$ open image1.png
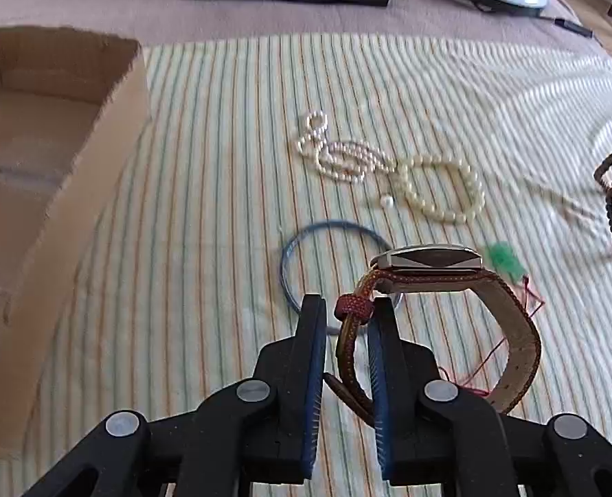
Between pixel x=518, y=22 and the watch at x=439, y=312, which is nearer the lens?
watch at x=439, y=312
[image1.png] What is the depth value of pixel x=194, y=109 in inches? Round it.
12
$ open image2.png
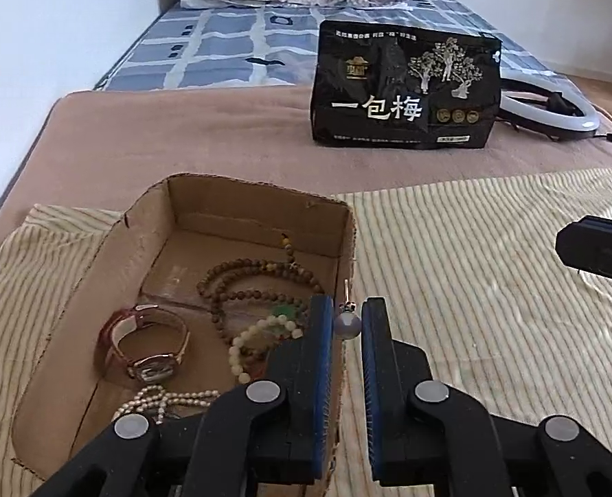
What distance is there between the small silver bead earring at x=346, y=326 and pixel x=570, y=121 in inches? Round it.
24
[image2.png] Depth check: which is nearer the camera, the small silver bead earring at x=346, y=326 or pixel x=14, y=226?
small silver bead earring at x=346, y=326
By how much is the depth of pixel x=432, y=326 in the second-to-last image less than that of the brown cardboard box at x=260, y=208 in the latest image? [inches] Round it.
5
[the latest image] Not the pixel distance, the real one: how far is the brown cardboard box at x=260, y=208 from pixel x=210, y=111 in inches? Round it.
11
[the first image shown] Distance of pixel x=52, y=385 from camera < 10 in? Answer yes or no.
Yes
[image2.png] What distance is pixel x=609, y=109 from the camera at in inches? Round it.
58
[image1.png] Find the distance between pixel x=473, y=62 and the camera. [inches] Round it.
14
